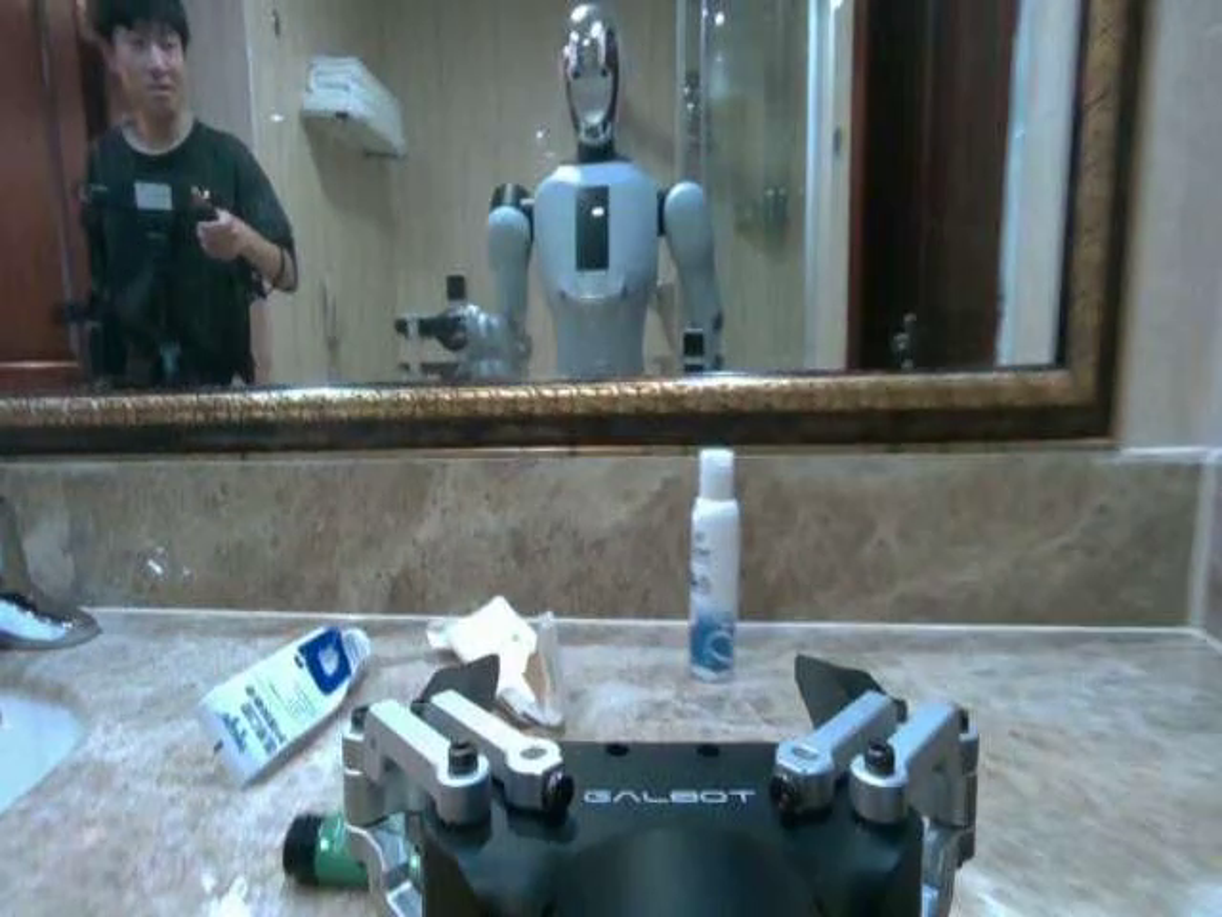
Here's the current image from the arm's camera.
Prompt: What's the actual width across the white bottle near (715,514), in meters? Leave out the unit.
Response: 0.038

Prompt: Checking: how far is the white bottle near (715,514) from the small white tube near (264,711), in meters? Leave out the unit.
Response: 0.339

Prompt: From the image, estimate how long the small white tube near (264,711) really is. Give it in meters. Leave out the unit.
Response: 0.131

